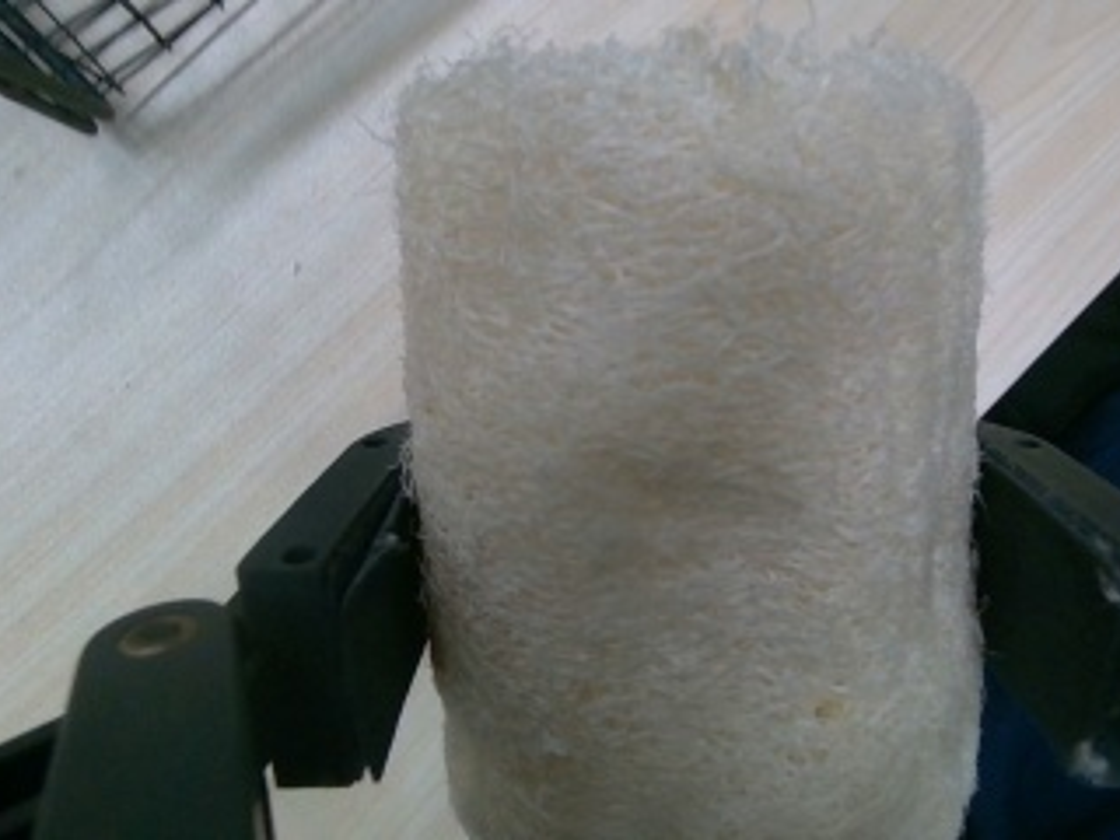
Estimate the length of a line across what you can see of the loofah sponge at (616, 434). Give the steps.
True span ~ 5.7 cm
Endpoints: (414, 434), (974, 434)
Span in pixels = 974 - 414 = 560 px
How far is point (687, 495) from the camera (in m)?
0.068
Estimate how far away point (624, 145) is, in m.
0.060
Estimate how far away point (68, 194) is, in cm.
15.6
